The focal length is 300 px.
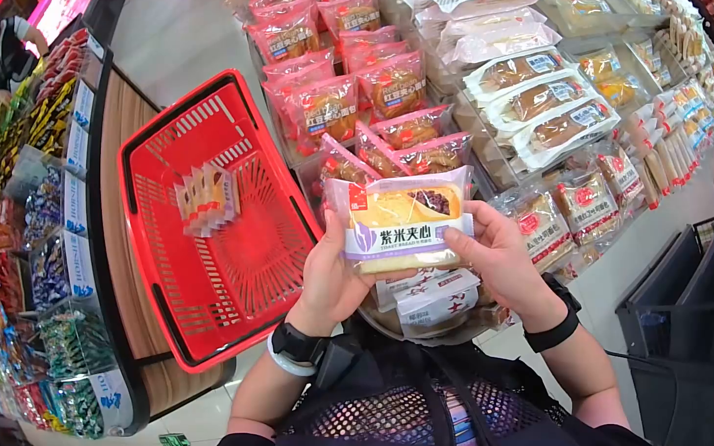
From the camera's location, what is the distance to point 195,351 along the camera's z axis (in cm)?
41.4

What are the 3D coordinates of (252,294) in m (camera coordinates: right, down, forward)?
(-0.242, 0.166, 0.653)

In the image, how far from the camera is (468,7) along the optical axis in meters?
0.39

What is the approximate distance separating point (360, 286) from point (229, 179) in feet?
1.64

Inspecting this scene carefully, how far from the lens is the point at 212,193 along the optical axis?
2.015 ft

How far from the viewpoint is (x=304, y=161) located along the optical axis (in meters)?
0.53

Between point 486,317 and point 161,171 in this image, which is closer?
point 486,317

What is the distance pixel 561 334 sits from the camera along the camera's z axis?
0.25m

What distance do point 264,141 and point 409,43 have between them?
0.32m

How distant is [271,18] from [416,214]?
0.50 m

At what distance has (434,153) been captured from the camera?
0.46 metres

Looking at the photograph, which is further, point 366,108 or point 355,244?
point 366,108

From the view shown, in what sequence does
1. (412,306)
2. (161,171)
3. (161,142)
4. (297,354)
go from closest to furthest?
(297,354) < (412,306) < (161,142) < (161,171)

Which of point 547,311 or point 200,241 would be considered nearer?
point 547,311

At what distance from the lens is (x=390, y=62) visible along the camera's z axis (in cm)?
45.7

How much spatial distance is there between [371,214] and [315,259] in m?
0.07

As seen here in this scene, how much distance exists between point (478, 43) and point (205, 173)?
24.32 inches

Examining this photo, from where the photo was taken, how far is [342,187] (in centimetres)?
28.4

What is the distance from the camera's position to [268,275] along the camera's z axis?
65.7 cm

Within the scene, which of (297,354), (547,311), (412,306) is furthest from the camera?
(412,306)

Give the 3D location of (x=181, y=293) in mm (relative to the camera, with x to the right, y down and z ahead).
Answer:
(-329, 136, 486)

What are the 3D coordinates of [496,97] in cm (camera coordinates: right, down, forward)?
(21.1, -19.0, 39.6)

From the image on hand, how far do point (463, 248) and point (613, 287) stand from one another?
149.0 centimetres
